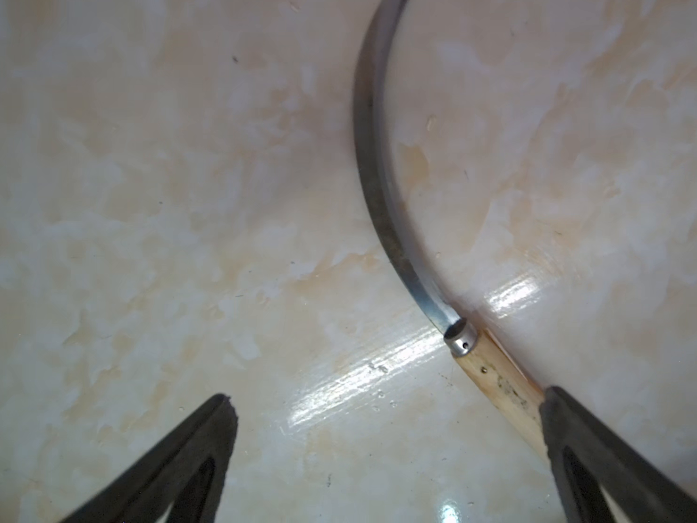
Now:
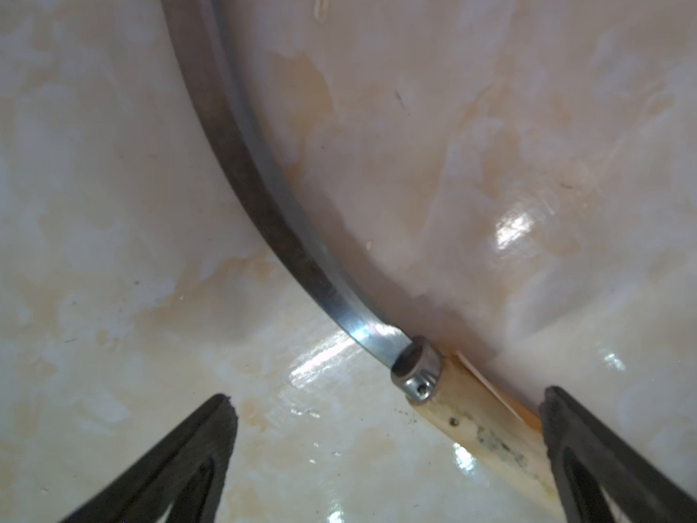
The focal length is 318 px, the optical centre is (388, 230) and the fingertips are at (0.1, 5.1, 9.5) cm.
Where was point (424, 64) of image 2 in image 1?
[481, 158]
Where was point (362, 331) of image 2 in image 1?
[429, 307]
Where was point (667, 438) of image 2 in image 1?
[630, 422]
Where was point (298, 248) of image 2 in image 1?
[400, 250]
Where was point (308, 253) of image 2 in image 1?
[406, 253]
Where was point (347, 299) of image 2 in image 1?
[423, 285]
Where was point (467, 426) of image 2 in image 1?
[491, 374]
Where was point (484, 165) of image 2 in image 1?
[510, 215]
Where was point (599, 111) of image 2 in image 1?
[577, 192]
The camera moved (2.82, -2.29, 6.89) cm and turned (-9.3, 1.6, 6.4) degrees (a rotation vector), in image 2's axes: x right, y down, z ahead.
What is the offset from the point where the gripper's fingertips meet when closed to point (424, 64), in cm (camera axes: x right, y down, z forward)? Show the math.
In image 1: (481, 158)
Lens distortion: small
Without the rotation = (481, 158) rotated by (9.3, -1.6, -6.4) degrees = (464, 92)
Disparity in x = 464 - 424 = 40 px
Pixels from centre = 464 - 388 = 76 px
Depth = (focal length · move right - pixels from centre · move ahead) / disparity = (318 · 2.82 - 76 · 6.89) / 40 = (896.76 - 523.64) / 40 = 373.12 / 40 = 9.3 cm
Right of the camera ≈ 1.1 cm
Down from the camera ≈ -4.5 cm
Offset = (right, down, depth) - fingertips = (1.1, -4.5, 9.3) - (0.1, 5.1, 9.5) = (1.0, -9.6, -0.2) cm
Between the fingers? no
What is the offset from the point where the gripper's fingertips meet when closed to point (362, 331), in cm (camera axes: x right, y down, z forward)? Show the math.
In image 1: (429, 307)
Lens distortion: small
Without the rotation = (429, 307) rotated by (9.3, -1.6, -6.4) degrees = (424, 250)
Disparity in y = 250 - 331 = -81 px
Pixels from centre = 250 - 230 = 20 px
Depth = (focal length · move down - pixels from centre · move ahead) / disparity = (318 · (-2.29) - 20 · 6.89) / (-81) = (-728.22 - 137.8) / (-81) = -866.02 / (-81) = 10.7 cm
Right of the camera ≈ -0.9 cm
Down from the camera ≈ 3.2 cm
Offset = (right, down, depth) - fingertips = (-0.9, 3.2, 10.7) - (0.1, 5.1, 9.5) = (-1.0, -1.9, 1.2) cm
Between the fingers? no
